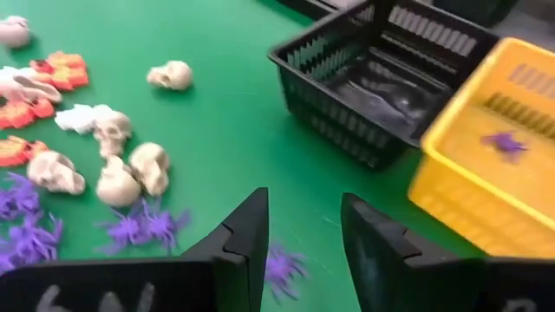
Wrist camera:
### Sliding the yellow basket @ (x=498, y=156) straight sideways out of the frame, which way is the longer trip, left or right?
left

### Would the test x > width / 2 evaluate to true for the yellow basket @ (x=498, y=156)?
yes

